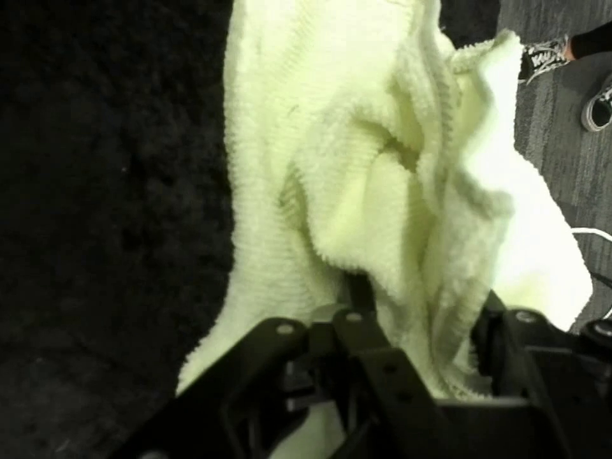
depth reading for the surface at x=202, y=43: 166 mm
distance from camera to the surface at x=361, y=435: 87 mm
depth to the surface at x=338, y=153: 160 mm
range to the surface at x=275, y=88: 166 mm
